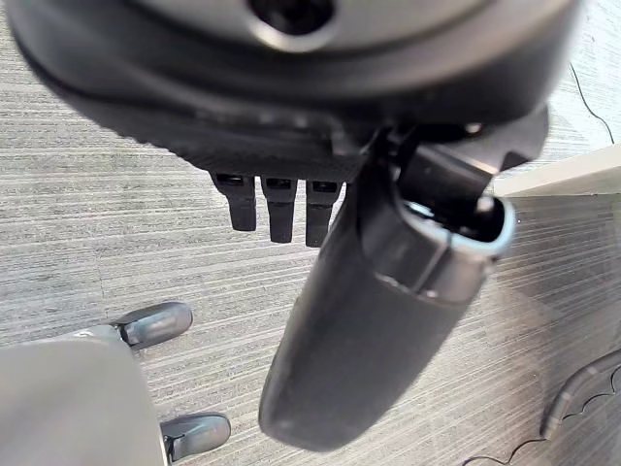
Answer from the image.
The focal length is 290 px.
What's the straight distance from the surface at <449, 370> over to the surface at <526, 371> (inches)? Somewhere around 14.0 in.
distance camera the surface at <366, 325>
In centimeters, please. The surface at <366, 325> sits about 6.5 cm away.
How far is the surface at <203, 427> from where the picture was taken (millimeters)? 506 mm or so.
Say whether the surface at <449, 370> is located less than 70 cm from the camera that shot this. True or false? False
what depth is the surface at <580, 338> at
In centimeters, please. It's 114.6 cm away.
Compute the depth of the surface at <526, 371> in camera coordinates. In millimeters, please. The depth is 999 mm.
